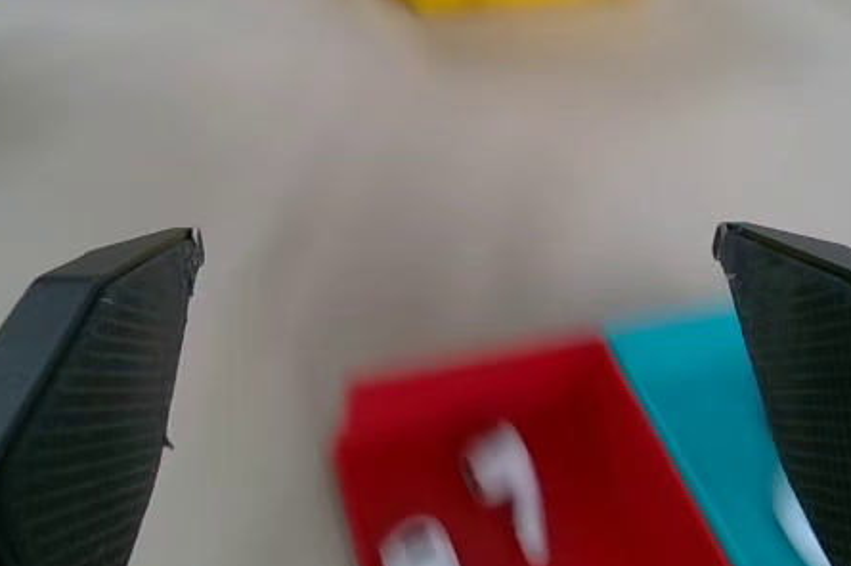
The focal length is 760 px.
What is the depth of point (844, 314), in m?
0.074
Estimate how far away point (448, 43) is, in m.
0.386
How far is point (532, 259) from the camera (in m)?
0.281
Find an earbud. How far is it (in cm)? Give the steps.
Pixel: (501, 475)
Opposite edges: (483, 437), (546, 563)
Apparent size = sqrt((546 - 483)^2 + (563 - 437)^2) = 141 px
True size: about 3.6 cm
Depth = focal length * true size / apparent size = 760 * 3.6 / 141 = 19.4 cm
